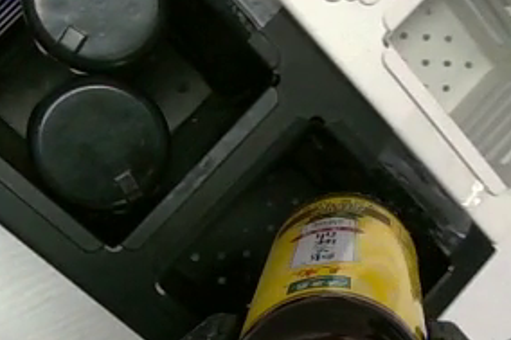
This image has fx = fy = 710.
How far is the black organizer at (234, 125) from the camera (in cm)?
22.0
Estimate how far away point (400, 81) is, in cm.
23.9
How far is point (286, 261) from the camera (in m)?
0.156
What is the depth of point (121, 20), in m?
0.204
